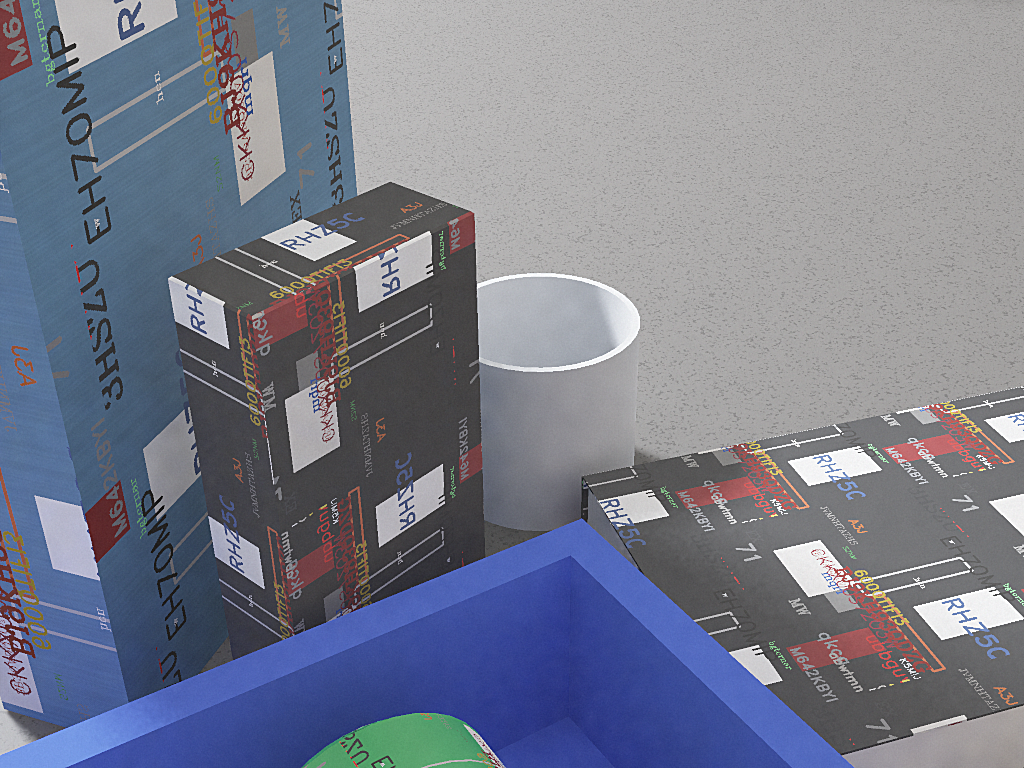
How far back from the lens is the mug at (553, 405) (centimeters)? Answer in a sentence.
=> The depth of the mug at (553, 405) is 52.1 centimetres.
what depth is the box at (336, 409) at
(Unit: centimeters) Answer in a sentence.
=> The camera sees the box at (336, 409) at a depth of 38.8 centimetres.
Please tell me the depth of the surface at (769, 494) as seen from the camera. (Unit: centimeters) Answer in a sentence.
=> The surface at (769, 494) sits 51.5 centimetres from the camera.
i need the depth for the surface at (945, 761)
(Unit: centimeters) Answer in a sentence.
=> Looking through the camera, the surface at (945, 761) is about 42.6 centimetres away.
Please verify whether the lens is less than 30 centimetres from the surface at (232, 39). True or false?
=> false
